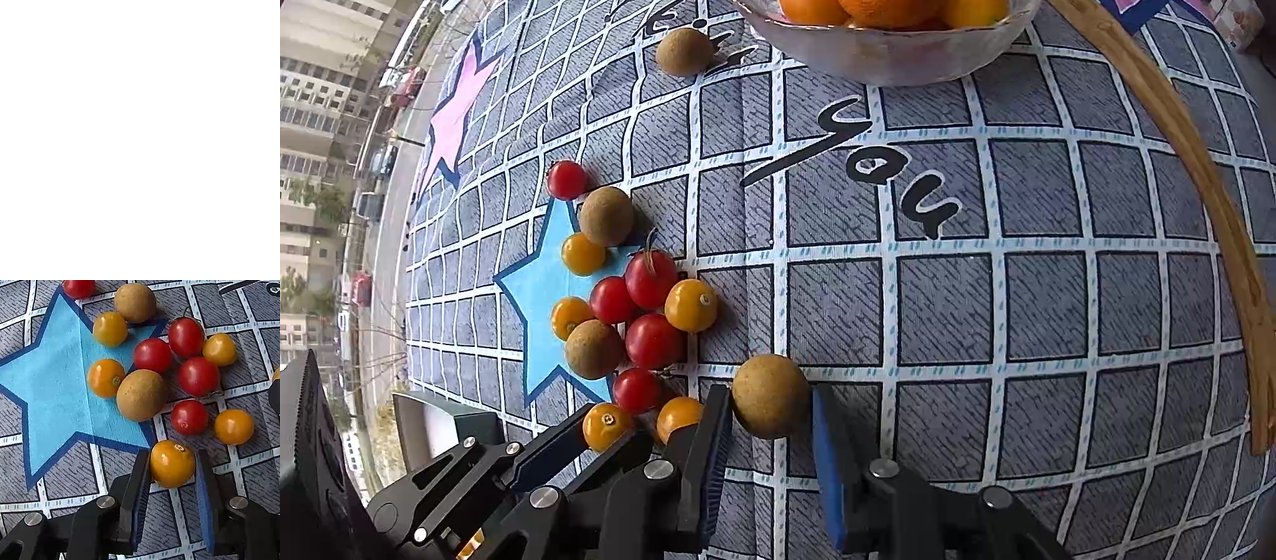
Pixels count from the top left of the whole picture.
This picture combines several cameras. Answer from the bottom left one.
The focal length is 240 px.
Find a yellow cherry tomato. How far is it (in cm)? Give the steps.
Pixel: (171, 463)
Edge pixels: (172, 440), (172, 488)
Apparent size = 488 - 440 = 48 px
True size ≈ 2.4 cm
Distance = focal length * true size / apparent size = 240 * 2.4 / 48 = 12.0 cm
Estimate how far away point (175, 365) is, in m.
0.14
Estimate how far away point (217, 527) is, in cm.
7.1
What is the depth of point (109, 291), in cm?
15.8
